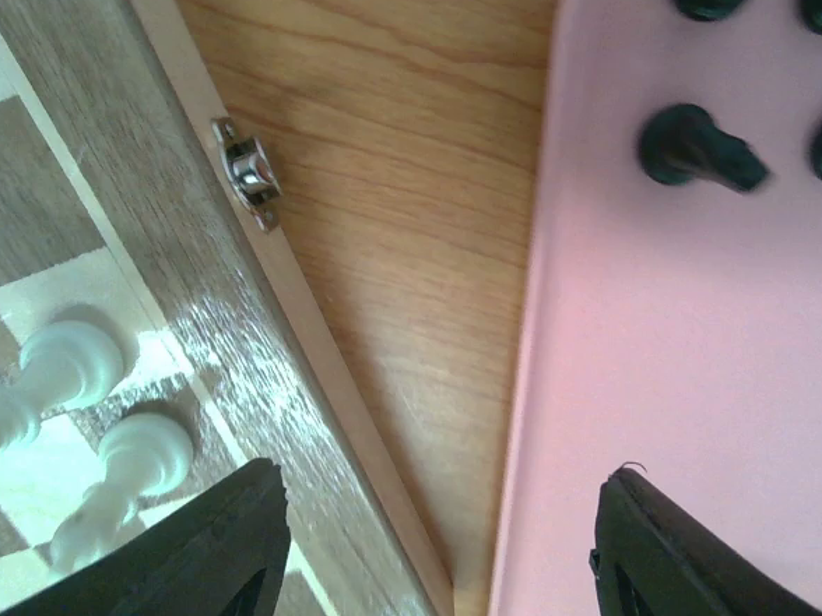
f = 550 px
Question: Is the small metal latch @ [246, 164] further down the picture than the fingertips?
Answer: No.

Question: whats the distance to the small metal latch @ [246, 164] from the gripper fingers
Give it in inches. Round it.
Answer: roughly 3in

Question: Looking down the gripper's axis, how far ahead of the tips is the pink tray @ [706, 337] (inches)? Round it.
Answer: 2in or so.

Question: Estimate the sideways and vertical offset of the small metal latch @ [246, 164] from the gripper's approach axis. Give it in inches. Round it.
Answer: The gripper should go 2in left and 2in up.

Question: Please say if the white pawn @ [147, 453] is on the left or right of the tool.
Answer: Left.

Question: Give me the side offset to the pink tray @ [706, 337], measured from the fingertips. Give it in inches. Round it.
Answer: From here, 3in right.

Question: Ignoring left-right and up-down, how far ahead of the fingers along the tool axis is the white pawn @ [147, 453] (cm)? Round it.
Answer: Around 2cm to go.

